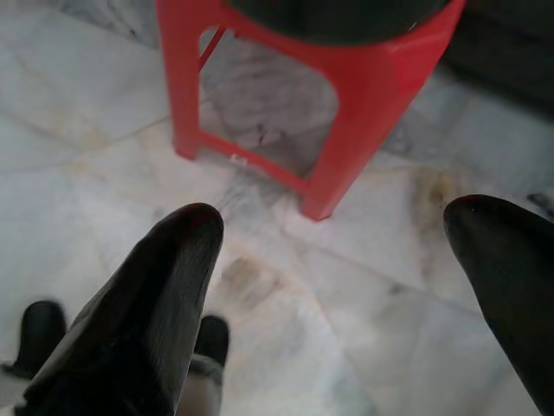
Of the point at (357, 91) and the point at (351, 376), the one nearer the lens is the point at (357, 91).
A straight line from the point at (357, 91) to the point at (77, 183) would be 22 inches long.
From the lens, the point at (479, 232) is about 3 inches away.
